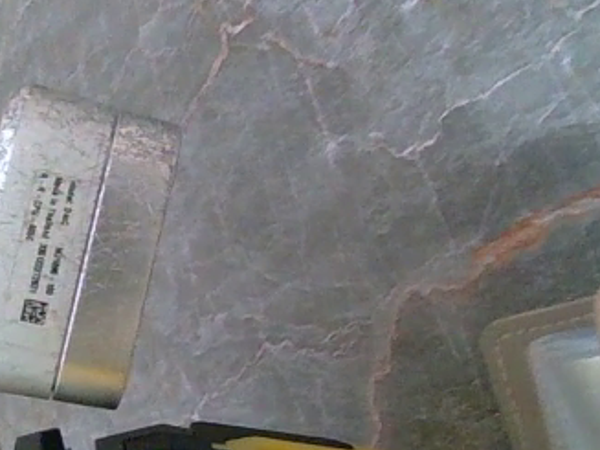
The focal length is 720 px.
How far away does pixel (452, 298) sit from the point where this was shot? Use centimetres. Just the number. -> 15.9
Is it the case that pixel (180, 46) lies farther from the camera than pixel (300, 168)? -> yes
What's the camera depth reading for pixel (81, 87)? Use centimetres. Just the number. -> 27.8
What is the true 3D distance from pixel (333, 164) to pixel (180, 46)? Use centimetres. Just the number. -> 7.6
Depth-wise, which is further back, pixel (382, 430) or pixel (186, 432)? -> pixel (382, 430)
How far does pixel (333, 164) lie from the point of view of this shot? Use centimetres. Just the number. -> 18.3
